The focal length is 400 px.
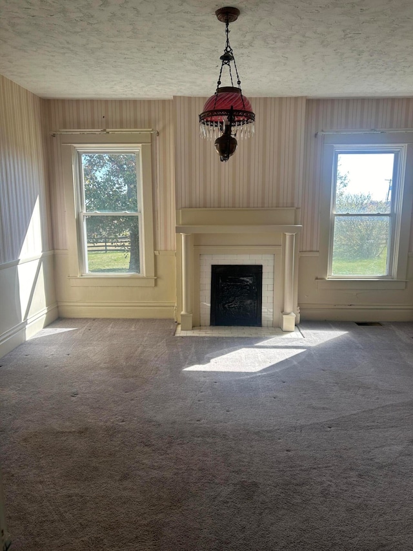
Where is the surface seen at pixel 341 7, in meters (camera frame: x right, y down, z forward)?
(0.86, -1.72, 2.56)

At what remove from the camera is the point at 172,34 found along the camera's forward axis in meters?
2.96

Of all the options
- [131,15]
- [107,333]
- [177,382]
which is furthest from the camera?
[107,333]

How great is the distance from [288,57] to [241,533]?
3.48 m

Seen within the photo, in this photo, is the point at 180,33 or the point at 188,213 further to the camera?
the point at 188,213

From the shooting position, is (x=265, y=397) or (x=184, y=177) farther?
(x=184, y=177)

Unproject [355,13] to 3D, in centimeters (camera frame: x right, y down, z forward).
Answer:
(98, -173, 263)

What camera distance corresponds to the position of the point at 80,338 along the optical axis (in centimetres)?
448

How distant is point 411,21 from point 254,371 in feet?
9.57

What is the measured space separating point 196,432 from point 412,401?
1.68 meters

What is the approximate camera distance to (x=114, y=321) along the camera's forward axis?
16.9ft

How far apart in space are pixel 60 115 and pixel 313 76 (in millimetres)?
3018

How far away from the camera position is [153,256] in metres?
5.17

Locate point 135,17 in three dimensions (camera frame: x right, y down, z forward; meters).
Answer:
(-0.48, -1.74, 2.69)

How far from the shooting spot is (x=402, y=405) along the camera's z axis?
2.96 m

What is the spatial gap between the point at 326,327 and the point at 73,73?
3924 millimetres

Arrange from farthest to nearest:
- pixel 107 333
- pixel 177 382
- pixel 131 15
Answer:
pixel 107 333
pixel 177 382
pixel 131 15

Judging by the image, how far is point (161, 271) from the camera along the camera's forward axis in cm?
522

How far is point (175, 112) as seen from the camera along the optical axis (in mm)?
4617

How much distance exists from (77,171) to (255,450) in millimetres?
4034

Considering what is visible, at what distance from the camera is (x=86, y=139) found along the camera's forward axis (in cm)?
491

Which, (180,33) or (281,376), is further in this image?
(281,376)

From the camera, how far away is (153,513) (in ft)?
6.33
